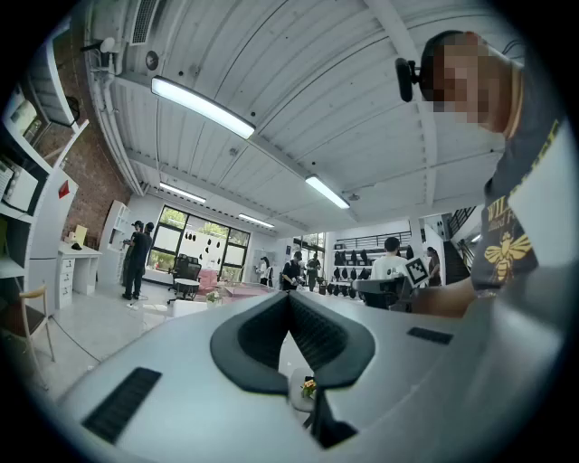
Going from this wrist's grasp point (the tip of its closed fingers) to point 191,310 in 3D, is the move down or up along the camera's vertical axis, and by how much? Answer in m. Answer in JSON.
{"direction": "down", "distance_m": 0.576}

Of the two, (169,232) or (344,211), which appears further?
(169,232)

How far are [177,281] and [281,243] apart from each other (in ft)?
15.353

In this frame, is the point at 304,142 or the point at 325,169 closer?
the point at 304,142

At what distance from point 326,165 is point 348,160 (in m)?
0.361

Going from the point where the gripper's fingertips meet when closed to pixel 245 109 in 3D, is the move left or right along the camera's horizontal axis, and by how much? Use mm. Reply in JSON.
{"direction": "left", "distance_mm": 514}

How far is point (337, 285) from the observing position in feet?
9.877

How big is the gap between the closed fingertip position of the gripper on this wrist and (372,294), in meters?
0.260

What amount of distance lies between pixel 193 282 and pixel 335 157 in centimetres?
331.6

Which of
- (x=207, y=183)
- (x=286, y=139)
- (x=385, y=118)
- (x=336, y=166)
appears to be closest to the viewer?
(x=385, y=118)

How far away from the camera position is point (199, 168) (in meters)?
2.366

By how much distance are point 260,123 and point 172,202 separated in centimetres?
417.3

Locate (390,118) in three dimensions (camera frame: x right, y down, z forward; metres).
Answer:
(1.156, -1.243, 1.071)

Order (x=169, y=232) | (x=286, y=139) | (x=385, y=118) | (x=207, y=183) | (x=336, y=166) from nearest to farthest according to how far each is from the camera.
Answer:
(x=385, y=118)
(x=286, y=139)
(x=336, y=166)
(x=207, y=183)
(x=169, y=232)

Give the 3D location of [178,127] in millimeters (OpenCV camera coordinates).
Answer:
(-1643, -1490, 1423)

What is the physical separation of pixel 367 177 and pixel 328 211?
1530 mm

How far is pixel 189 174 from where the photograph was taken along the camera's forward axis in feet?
8.386

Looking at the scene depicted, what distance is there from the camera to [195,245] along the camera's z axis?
4243 mm

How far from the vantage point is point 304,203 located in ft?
10.869

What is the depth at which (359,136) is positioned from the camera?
4.663 ft

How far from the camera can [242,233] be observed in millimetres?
5524

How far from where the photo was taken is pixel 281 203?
351.8 cm

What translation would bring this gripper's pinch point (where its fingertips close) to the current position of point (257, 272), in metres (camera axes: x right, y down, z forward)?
(-1.179, 1.663, 4.799)

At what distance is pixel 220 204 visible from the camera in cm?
404.4

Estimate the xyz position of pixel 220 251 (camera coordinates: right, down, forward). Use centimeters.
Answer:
(-258.9, 93.9, 481.1)

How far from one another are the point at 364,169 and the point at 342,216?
6.277ft
